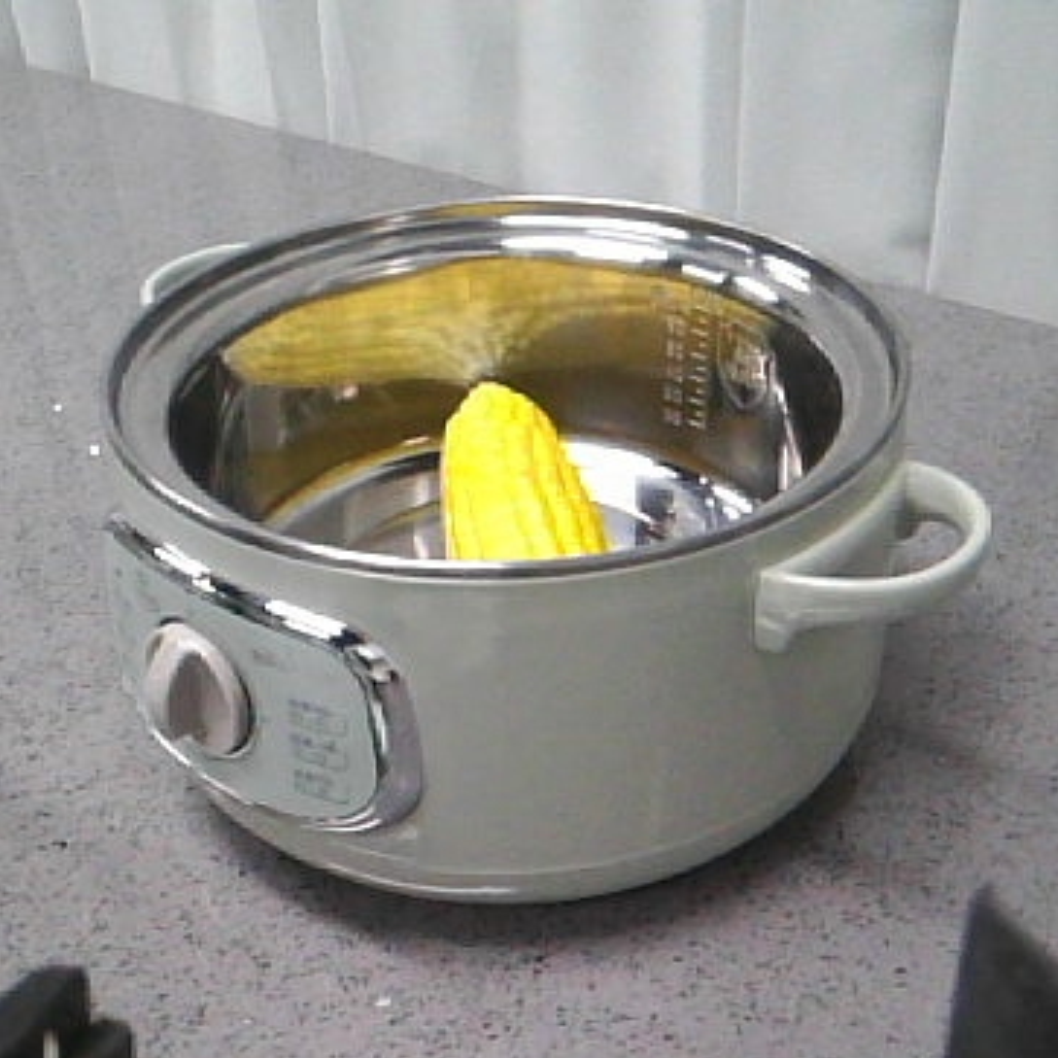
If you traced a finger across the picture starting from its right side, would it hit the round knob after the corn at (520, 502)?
Yes.
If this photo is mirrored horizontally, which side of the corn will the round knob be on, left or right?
Right.
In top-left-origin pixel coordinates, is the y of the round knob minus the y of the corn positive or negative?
Positive.
